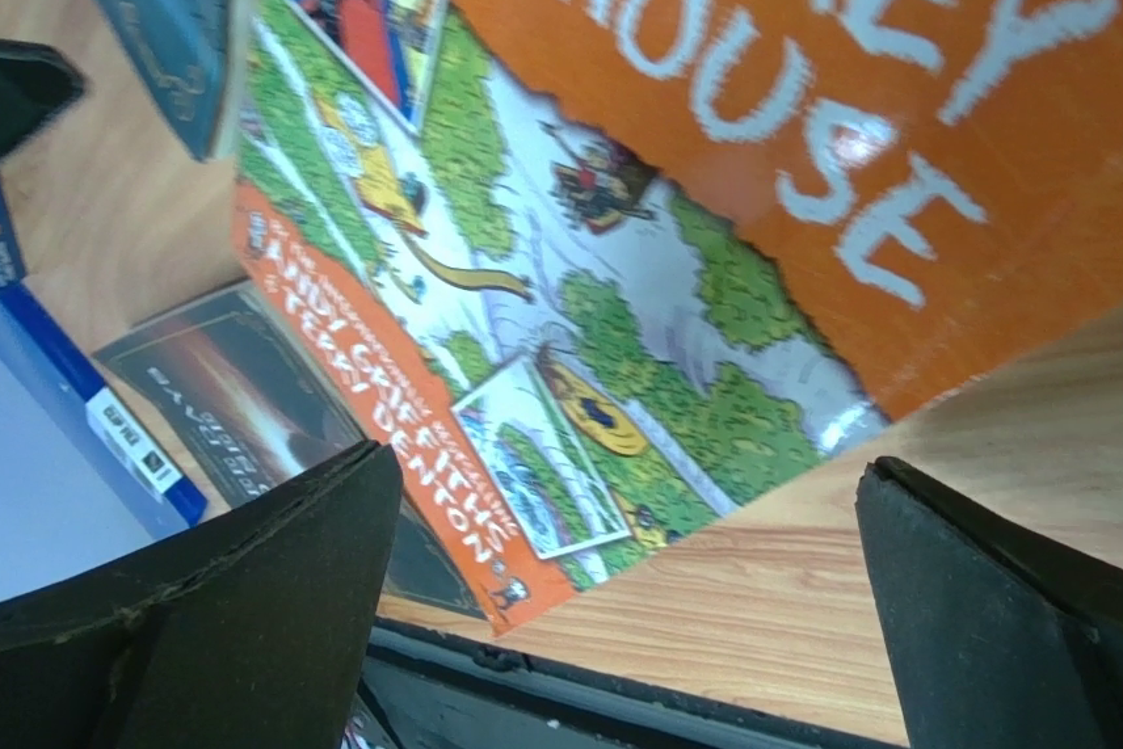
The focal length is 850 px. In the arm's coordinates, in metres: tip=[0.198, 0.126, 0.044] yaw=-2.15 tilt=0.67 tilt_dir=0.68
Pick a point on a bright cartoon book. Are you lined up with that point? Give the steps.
Bright cartoon book: pixel (711, 163)
Where the gripper would land if lowered straight down: (623, 465)
Error right in the picture ≈ 0.015 m
Error up in the picture ≈ 0.061 m
Picture right, in the arm's axes = (cos(yaw), sin(yaw)) = (cos(-2.15), sin(-2.15)) = (-0.547, -0.837)
Picture up, in the arm's axes = (-sin(yaw), cos(yaw)) = (0.837, -0.547)
Move = error right × picture right + error up × picture up = 0.015 × (-0.547, -0.837) + 0.061 × (0.837, -0.547) = (0.043, -0.046) m
Goal = tip + move = (0.198, 0.126) + (0.043, -0.046) = (0.241, 0.080) m
Length of the move = √(0.043² + (-0.046)²) = 0.063 m
Lined up (within 0.02 m)? 0.063 ≥ 0.02, so no
